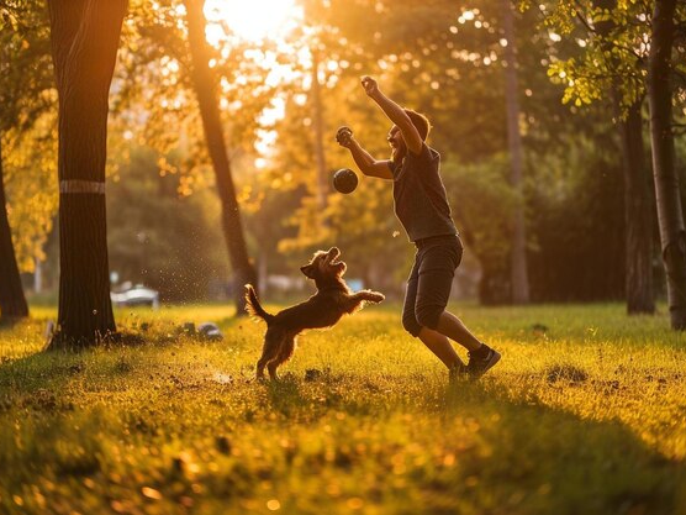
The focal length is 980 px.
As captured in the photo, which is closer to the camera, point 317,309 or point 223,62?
point 317,309

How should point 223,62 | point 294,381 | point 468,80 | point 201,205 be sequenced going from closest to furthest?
point 294,381 → point 223,62 → point 468,80 → point 201,205

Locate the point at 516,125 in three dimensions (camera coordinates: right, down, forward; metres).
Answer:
(5.50, -4.19, 31.14)

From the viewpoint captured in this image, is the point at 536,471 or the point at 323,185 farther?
the point at 323,185

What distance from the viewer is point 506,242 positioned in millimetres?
31752

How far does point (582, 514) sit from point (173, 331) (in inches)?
409

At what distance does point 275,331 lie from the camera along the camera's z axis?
8643mm

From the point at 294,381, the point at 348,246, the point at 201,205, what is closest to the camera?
the point at 294,381

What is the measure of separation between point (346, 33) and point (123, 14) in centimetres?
2062

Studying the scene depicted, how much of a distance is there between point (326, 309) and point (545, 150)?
88.5ft

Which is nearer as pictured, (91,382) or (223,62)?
(91,382)

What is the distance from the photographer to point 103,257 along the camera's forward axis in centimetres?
1216

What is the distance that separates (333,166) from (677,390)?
101 feet

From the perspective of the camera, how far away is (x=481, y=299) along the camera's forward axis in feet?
114

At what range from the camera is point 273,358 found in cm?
864

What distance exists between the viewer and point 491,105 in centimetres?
3486

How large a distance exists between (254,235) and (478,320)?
4797 cm

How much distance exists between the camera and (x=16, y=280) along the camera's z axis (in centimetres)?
1988

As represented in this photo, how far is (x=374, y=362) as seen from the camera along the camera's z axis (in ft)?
33.3

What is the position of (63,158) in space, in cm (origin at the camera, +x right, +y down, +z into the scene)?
(-337, -119, 1193)

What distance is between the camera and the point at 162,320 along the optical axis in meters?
15.9

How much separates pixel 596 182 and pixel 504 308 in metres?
4.98

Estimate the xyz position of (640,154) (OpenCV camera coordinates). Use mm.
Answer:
(6340, -2179, 20860)
